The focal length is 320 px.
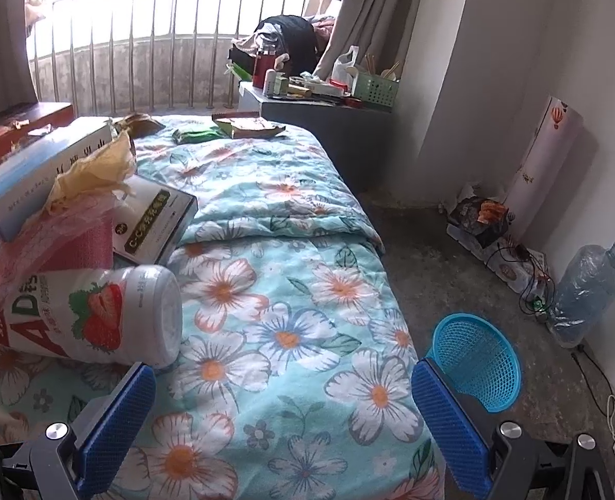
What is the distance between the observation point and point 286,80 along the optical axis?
1131 millimetres

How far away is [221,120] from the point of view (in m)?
0.51

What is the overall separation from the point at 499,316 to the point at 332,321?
1.08m

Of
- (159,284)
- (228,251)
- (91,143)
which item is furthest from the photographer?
(228,251)

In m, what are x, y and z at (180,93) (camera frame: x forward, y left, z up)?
(2.075, 0.939, 1.220)

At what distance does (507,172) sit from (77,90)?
2.90m

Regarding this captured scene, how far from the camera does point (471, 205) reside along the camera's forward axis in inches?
49.48

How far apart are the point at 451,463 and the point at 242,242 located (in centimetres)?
26.6

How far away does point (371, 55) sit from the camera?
3.927ft

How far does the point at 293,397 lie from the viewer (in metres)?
0.19

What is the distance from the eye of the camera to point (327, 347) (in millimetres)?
229

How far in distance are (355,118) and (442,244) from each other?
0.65 meters

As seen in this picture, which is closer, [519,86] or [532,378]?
[532,378]

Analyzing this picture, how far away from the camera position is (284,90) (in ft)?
3.76

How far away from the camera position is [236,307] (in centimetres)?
24.4

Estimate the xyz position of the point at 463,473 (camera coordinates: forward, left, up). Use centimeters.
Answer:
(6.5, -4.6, -6.1)

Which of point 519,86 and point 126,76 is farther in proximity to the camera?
point 126,76
